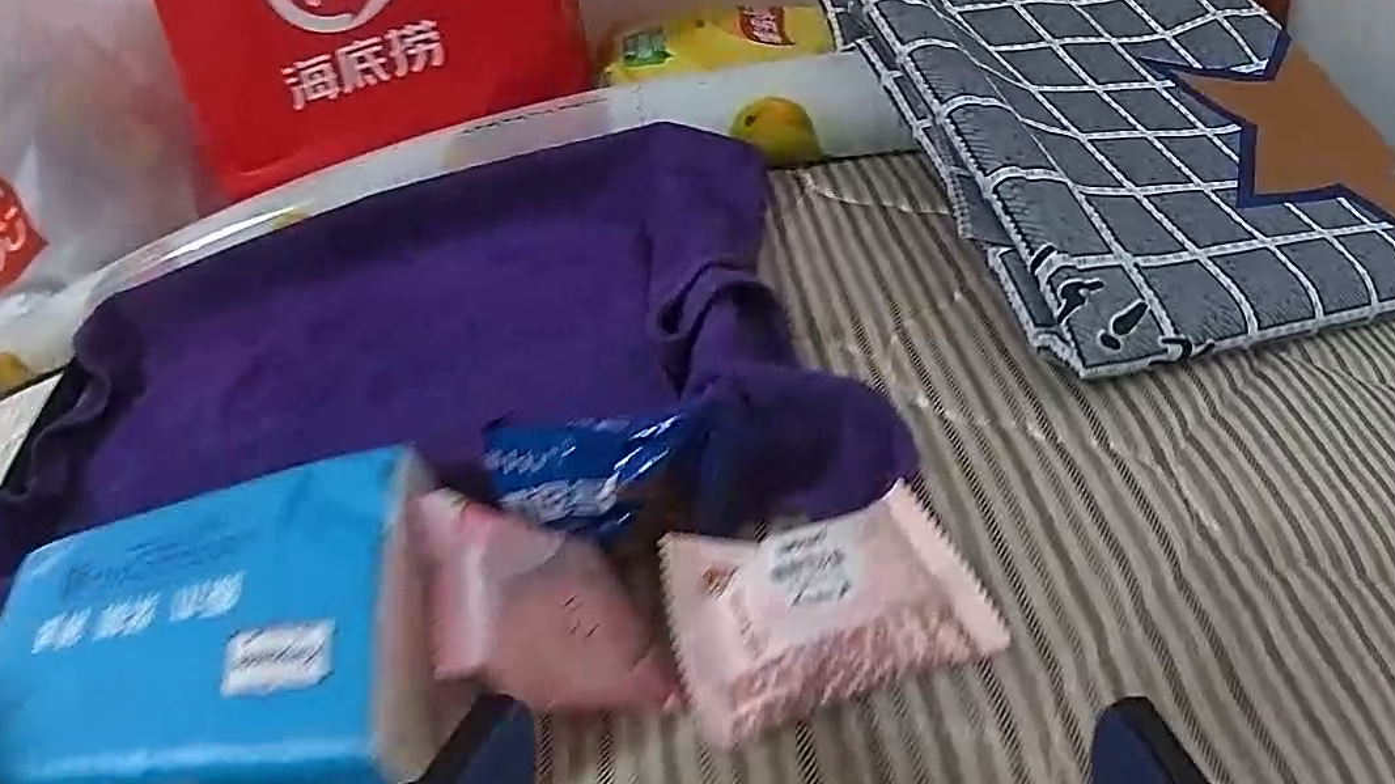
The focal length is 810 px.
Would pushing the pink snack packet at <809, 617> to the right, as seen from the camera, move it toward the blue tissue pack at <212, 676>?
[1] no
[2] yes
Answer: [1] no
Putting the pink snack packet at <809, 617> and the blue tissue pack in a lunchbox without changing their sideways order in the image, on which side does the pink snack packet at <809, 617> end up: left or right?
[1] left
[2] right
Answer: [2] right
